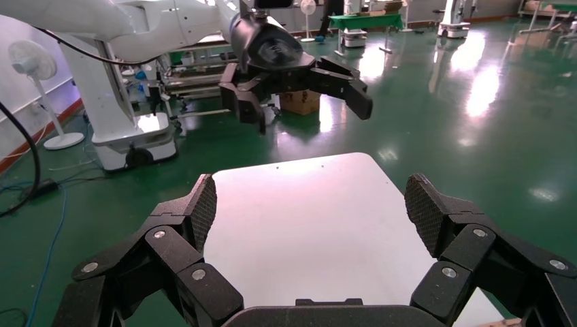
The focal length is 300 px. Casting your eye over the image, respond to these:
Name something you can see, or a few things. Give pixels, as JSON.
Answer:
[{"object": "white table", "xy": [306, 218]}]

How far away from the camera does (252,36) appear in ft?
1.047

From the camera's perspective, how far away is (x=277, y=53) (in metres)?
0.312

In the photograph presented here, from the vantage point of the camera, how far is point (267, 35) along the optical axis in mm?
316
